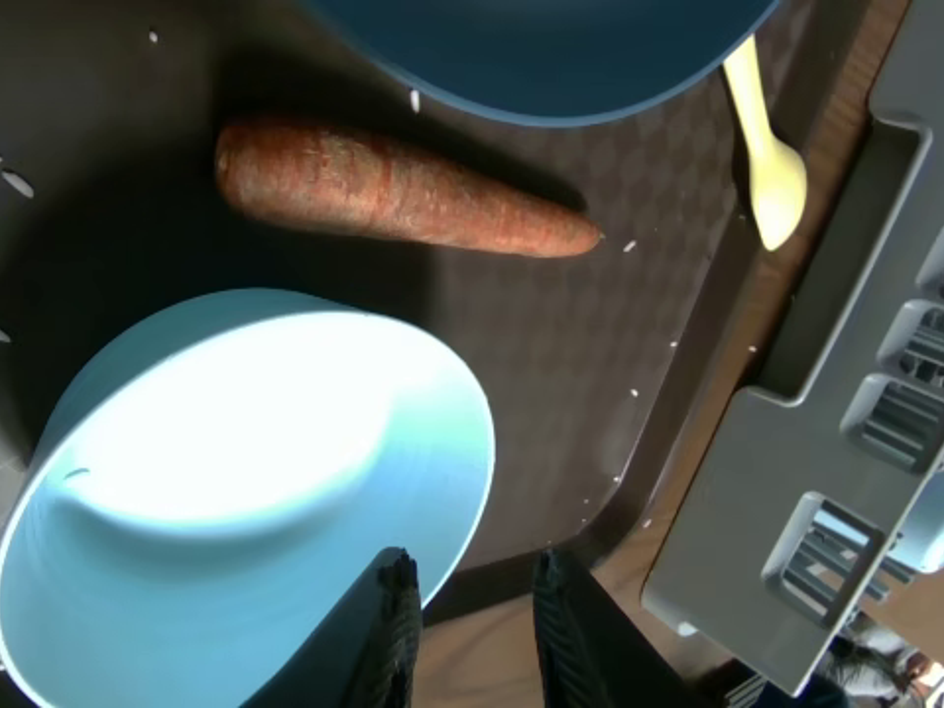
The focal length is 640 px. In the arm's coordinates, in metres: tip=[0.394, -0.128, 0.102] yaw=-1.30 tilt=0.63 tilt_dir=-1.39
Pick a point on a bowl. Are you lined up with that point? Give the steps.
Bowl: pixel (264, 449)
Spot straight below the gripper: (231, 320)
Error right in the picture ~ 0.003 m
Error up in the picture ~ -0.043 m
Picture right, in the arm's axes = (cos(yaw), sin(yaw)) = (cos(-1.30), sin(-1.30)) = (0.267, -0.964)
Picture up, in the arm's axes = (-sin(yaw), cos(yaw)) = (0.964, 0.267)
Move = error right * picture right + error up * picture up = 0.003 * (0.267, -0.964) + (-0.043) * (0.964, 0.267) = (-0.041, -0.014) m
Goal = tip + move = (0.394, -0.128) + (-0.041, -0.014) = (0.353, -0.142) m
Distance to move = sqrt((-0.041)**2 + (-0.014)**2) = 0.043 m
Lined up (within 0.02 m)? 0.043 >= 0.02, so no
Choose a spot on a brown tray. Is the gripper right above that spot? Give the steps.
Brown tray: pixel (38, 81)
Spot straight below the gripper: (231, 320)
Error right in the picture ~ -0.028 m
Error up in the picture ~ 0.061 m
Picture right, in the arm's axes = (cos(yaw), sin(yaw)) = (cos(-1.30), sin(-1.30)) = (0.267, -0.964)
Picture up, in the arm's axes = (-sin(yaw), cos(yaw)) = (0.964, 0.267)
Move = error right * picture right + error up * picture up = -0.028 * (0.267, -0.964) + 0.061 * (0.964, 0.267) = (0.051, 0.043) m
Goal = tip + move = (0.394, -0.128) + (0.051, 0.043) = (0.445, -0.085) m
Distance to move = sqrt(0.051**2 + 0.043**2) = 0.067 m
Lined up (within 0.02 m)? 0.067 >= 0.02, so no
